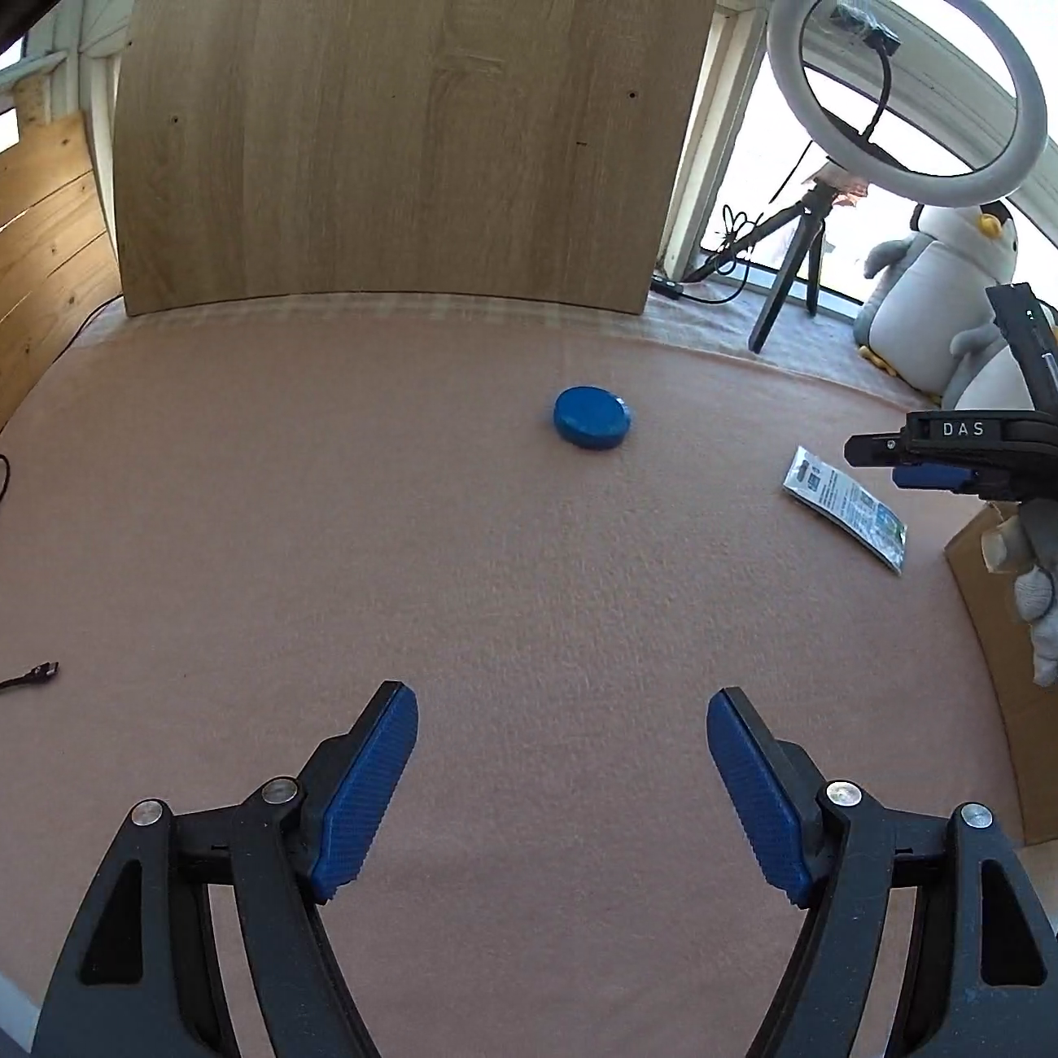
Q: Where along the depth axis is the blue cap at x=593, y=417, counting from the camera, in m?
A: 0.307
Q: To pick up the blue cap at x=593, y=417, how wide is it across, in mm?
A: 50
